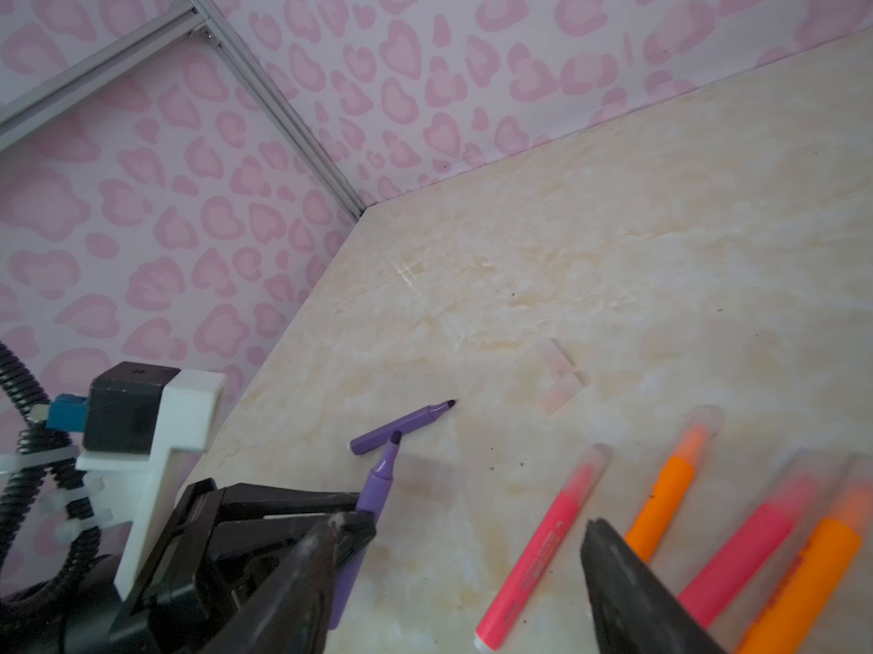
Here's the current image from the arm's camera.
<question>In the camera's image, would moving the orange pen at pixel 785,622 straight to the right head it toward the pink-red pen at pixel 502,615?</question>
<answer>no</answer>
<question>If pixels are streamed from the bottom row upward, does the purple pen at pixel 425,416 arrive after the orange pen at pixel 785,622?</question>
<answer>yes</answer>
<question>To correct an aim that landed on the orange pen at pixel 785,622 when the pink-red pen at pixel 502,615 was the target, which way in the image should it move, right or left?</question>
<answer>left</answer>
